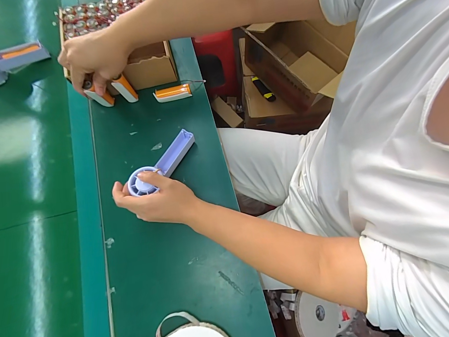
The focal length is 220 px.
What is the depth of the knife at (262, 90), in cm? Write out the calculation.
Edge pixels: (251, 77), (274, 101)
Real size across the line of sight ~ 14.2 cm
Apparent size = sqrt((274 - 251)**2 + (101 - 77)**2) = 33 px
Distance from the camera = focal length * real size / apparent size = 220 * 14.2 / 33 = 94.7 cm
